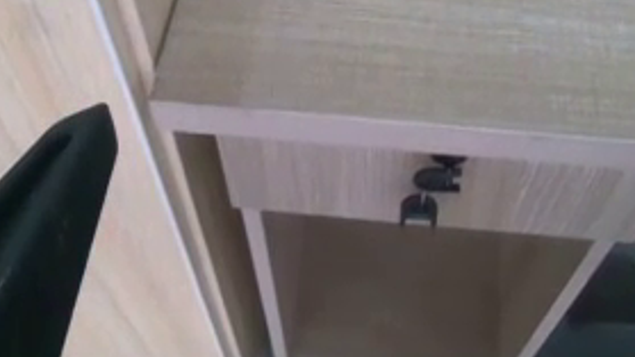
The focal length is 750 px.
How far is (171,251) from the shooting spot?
0.588m

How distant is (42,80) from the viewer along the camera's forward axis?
1.354 ft

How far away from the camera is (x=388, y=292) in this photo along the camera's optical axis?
0.972 m

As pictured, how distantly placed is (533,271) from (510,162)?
0.356 metres

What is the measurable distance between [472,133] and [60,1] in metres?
0.219

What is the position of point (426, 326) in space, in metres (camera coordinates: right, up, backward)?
(0.139, -0.189, -0.953)

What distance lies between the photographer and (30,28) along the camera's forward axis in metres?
0.376

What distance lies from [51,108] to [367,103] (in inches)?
7.18

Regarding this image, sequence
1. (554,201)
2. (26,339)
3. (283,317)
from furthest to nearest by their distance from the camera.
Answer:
(283,317)
(554,201)
(26,339)

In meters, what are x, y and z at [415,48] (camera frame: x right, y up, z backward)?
(0.057, 0.074, -0.429)

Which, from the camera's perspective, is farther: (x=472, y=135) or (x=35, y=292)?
(x=472, y=135)

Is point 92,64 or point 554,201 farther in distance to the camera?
point 554,201

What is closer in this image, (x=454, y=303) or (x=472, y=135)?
(x=472, y=135)

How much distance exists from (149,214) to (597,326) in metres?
0.778

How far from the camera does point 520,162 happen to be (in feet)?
1.471

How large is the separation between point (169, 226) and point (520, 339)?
0.438 metres

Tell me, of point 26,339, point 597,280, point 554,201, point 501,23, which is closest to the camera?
point 26,339

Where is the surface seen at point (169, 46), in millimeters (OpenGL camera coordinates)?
(-85, 75, -430)

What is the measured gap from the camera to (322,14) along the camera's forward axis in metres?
0.442

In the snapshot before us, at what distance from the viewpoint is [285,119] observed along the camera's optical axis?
40.8cm

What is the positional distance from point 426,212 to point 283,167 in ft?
0.312

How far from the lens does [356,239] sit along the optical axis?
1.011 metres

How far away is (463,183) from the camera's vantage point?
0.469 meters
